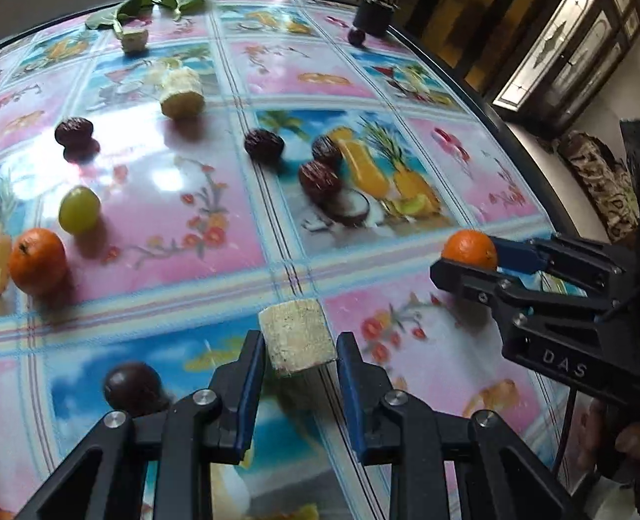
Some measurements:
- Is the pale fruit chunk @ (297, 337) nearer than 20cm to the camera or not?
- Yes.
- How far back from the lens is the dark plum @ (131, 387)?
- From where the picture was taken, the dark plum @ (131, 387) is about 9.0cm away.
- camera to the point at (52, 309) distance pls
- The point at (52, 309) is at a depth of 10.7cm.
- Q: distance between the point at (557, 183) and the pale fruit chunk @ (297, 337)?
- The vector from the point at (557, 183) to the pale fruit chunk @ (297, 337) has a length of 301.3cm.
